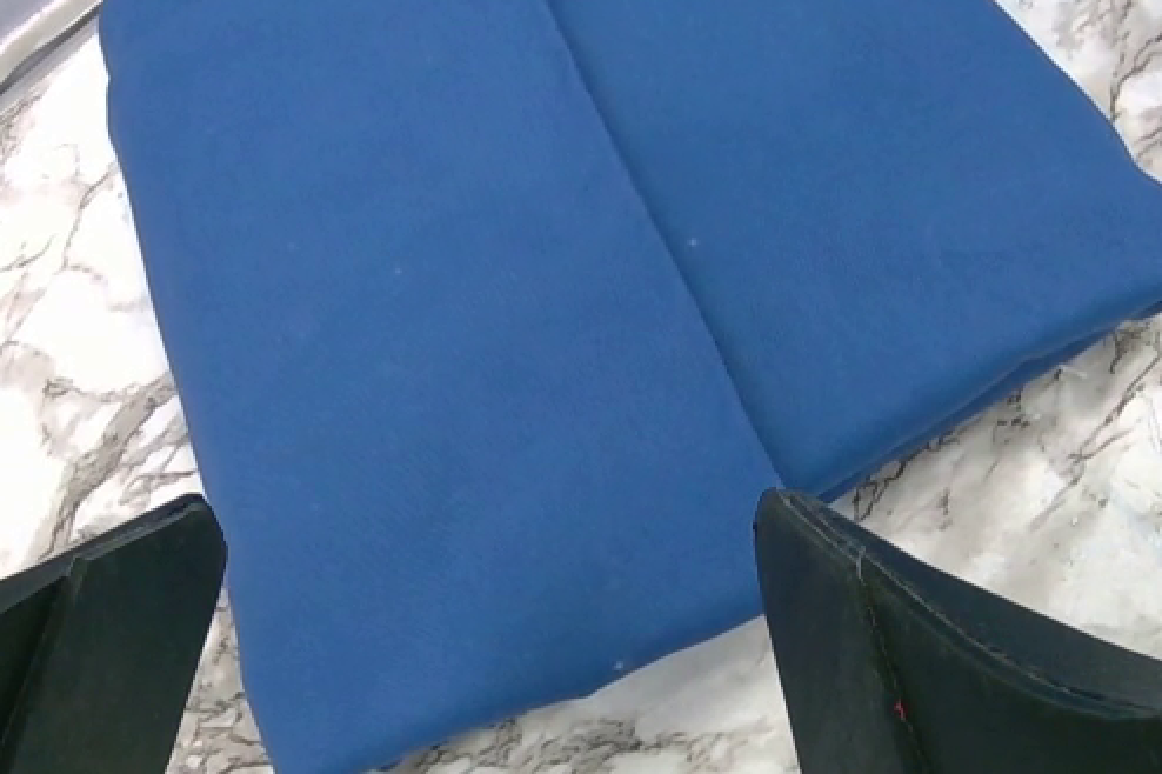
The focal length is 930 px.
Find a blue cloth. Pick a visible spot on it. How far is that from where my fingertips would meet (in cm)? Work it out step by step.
Where the fingertips would meet: pixel (486, 515), depth ~ 14.9 cm
Blue cloth: pixel (483, 464), depth ~ 24.7 cm
Ahead = object depth - fingertip depth = 24.7 - 14.9 = 9.8 cm
Right of the fingertips ~ -0.6 cm
Down from the fingertips ~ -0.1 cm
Total distance = sqrt(ahead**2 + right**2 + down**2) = sqrt(9.8**2 + (-0.6)**2 + (-0.1)**2) = 9.8 cm
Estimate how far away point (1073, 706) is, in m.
0.07
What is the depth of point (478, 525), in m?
0.24
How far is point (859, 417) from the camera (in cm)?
23.9
